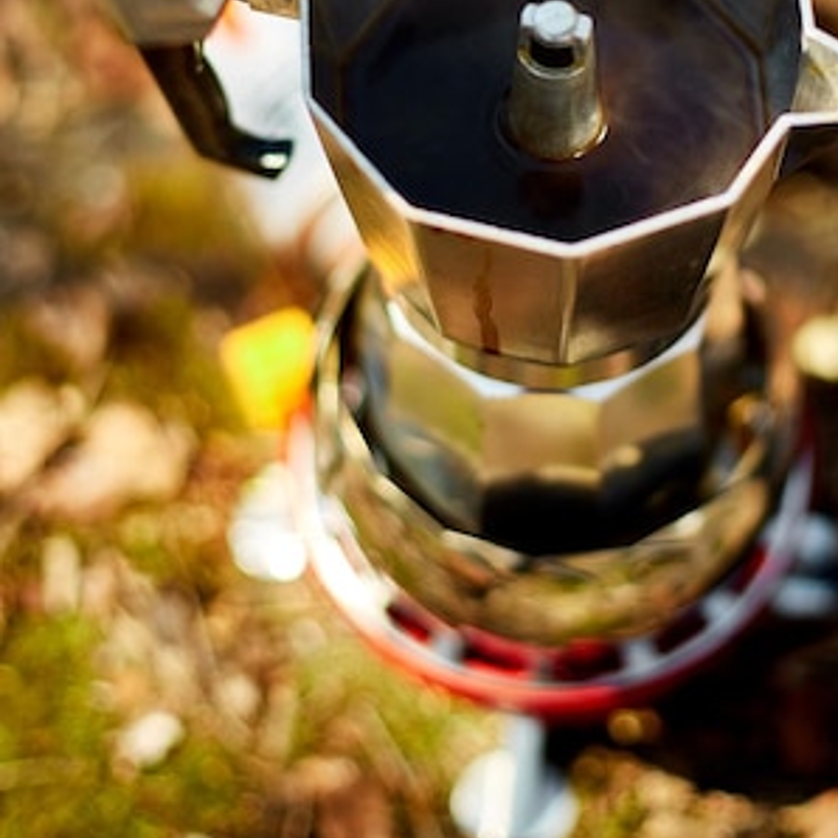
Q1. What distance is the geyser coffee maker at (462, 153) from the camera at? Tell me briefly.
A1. Looks like 41.3 cm.

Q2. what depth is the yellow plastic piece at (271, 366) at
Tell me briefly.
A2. I'd estimate 54.3 cm.

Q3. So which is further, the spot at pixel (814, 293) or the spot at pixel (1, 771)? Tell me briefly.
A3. My answer is the spot at pixel (814, 293).

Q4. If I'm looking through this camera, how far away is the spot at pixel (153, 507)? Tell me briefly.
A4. About 55.4 cm from the camera.

